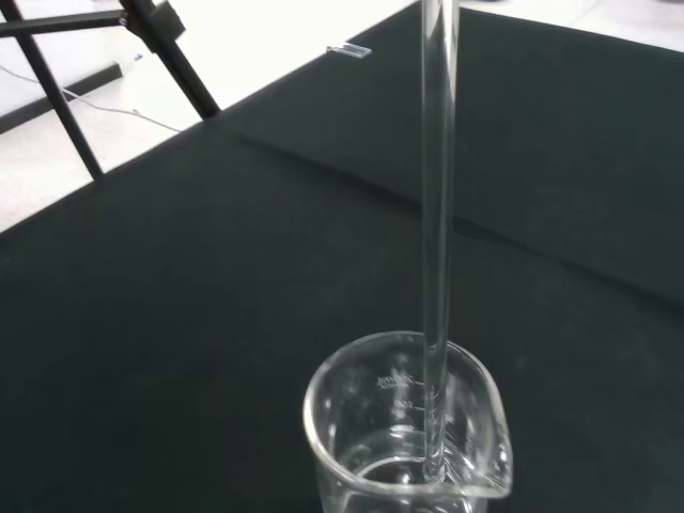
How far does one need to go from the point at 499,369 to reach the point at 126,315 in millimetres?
224

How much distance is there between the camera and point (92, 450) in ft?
1.084

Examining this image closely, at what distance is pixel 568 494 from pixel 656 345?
4.25 inches

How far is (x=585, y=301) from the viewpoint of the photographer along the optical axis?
1.257 ft

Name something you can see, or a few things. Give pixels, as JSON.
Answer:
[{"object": "beaker", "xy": [406, 428]}, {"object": "rod", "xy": [432, 214]}]

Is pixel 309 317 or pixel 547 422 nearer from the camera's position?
pixel 547 422

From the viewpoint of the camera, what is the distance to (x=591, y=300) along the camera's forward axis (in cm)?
38.3

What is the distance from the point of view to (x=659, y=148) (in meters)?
0.498

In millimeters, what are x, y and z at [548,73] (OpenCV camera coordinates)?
(186, -169, 602)

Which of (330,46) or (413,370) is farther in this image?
(330,46)

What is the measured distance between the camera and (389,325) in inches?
14.95

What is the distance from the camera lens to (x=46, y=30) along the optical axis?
582 millimetres

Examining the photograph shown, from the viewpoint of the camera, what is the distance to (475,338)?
1.207ft

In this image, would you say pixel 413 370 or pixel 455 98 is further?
pixel 455 98

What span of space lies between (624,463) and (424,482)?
0.321 ft

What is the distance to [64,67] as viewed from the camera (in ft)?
6.969

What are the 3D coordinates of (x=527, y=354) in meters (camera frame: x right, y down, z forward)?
(0.099, 0.053, 0.357)

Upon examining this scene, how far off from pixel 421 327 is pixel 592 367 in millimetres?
93
